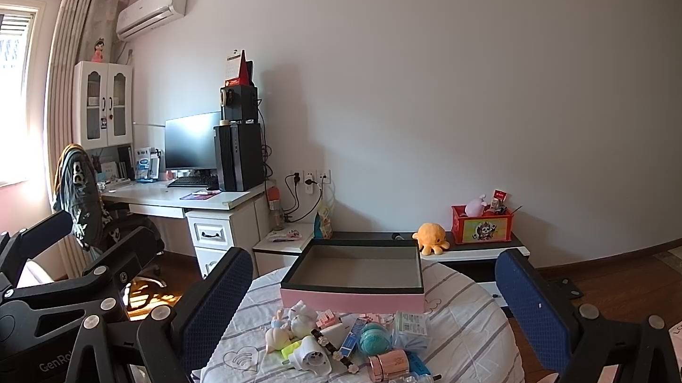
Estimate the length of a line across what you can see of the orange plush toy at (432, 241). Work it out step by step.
Physical size: about 18.2 cm
Endpoints: (423, 223), (439, 254)
Apparent size = sqrt((439 - 423)^2 + (254 - 223)^2) = 35 px
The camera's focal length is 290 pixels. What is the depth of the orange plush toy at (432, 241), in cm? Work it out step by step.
Distance = focal length * physical size / apparent size = 290 * 18.2 / 35 = 150.8 cm
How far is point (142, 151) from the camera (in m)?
1.891
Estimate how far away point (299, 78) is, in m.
1.703
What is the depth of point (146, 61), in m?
1.822
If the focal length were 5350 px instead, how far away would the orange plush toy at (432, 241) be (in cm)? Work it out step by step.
Distance = focal length * physical size / apparent size = 5350 * 18.2 / 35 = 2782.0 cm
